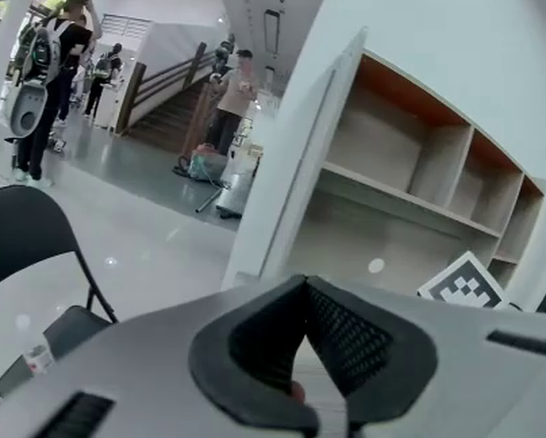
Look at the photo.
Depth of pixel 179,199 from the viewer (m)? Reply in plain English.
Depth: 1.88 m.

Give the depth of pixel 200,271 relative to the camera. (Unit: m) Reply in plain English.
1.52 m.

How far into the scene is pixel 180,125, counting from the camera (m)? Reply in plain English.
Close to 3.54 m.

Let me know the depth of pixel 237,189. (Unit: m) Reply in plain English.
I'd estimate 2.70 m.

Pixel 158,171 further away than pixel 366,265? (Y/N)
Y

Pixel 360,219 — depth (m)? Reply in plain English.
Close to 0.50 m.

dist pixel 200,271 to pixel 360,219 (m)? Reply in plain English.
roughly 1.33 m

